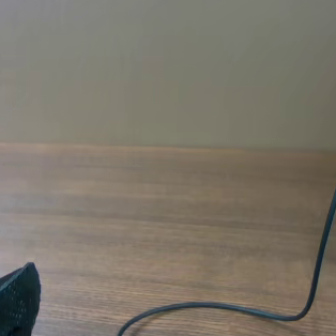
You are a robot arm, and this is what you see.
<question>If I'm looking through this camera, how far away is the spot at pixel column 334, row 179?</question>
<answer>50.8 centimeters.</answer>
<question>depth from camera for the spot at pixel column 202, row 221</question>
<answer>43.6 centimeters.</answer>
<question>Depth estimate for the spot at pixel column 136, row 153, please.</question>
<answer>63.5 centimeters.</answer>
<question>How far would I have to move to get from the spot at pixel column 134, row 181 to the spot at pixel column 334, row 179 in a straight line?</question>
<answer>30.8 centimeters.</answer>
<question>Looking at this photo, what's the depth of the spot at pixel column 134, row 181?</question>
<answer>54.4 centimeters.</answer>
<question>between the spot at pixel column 118, row 73 and the spot at pixel column 128, row 312 which is further from camera</question>
<answer>The spot at pixel column 118, row 73.</answer>
<question>Determine whether the spot at pixel column 302, row 33 is located at a distance greater than 70 centimeters from the camera. Answer yes or no.</question>
<answer>No.</answer>
